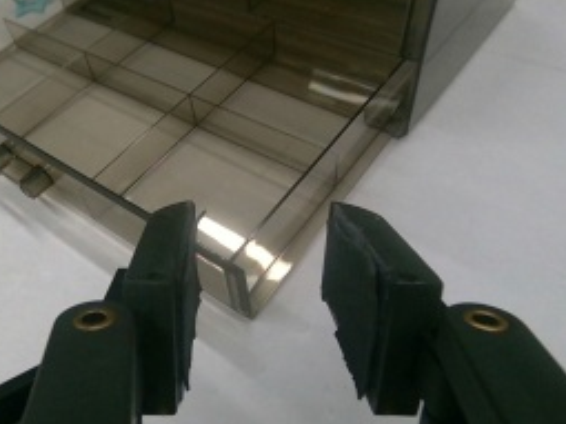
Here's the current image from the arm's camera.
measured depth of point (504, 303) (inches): 7
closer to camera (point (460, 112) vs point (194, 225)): point (194, 225)
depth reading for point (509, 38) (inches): 10
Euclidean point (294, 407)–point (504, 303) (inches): 3
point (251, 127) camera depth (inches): 9
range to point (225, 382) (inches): 6
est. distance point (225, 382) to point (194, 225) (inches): 3
